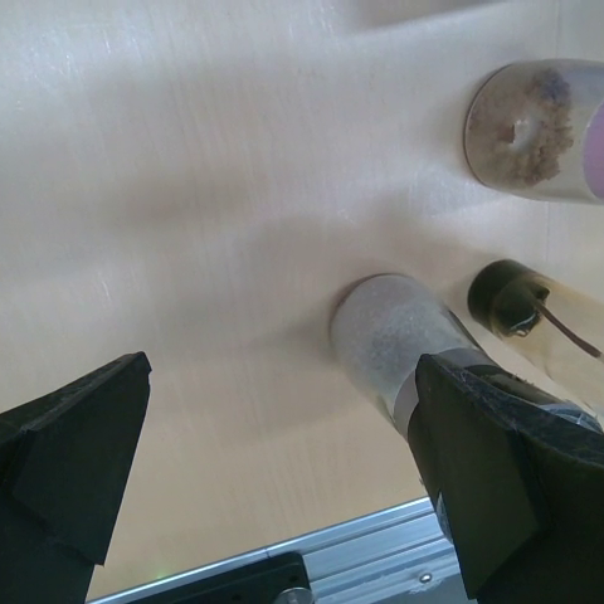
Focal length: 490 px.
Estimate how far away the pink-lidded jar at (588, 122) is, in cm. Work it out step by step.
Physical size ≈ 5.5 cm
Edge pixels: (580, 200), (595, 63)
Size in pixels = √((595 − 580)² + (200 − 63)²) = 138 px
Distance = focal length × physical size / size in pixels = 490 × 5.5 / 138 = 19.5 cm
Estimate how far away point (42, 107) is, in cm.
19.8
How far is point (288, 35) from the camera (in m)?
0.209
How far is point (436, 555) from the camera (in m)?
0.371
